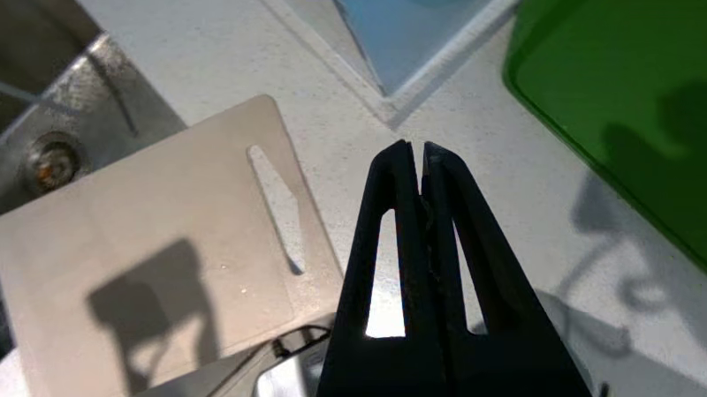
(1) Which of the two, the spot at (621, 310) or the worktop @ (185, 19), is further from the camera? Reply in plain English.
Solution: Of the two, the spot at (621, 310) and the worktop @ (185, 19), the farther is the worktop @ (185, 19).
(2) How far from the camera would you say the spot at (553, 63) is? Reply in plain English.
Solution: Looking through the camera, the spot at (553, 63) is about 590 millimeters away.
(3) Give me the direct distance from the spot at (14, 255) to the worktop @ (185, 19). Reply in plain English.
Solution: From the spot at (14, 255) to the worktop @ (185, 19) it is 356 millimeters.
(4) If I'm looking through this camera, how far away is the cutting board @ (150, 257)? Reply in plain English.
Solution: From the viewpoint of this photo, the cutting board @ (150, 257) is 652 millimeters away.
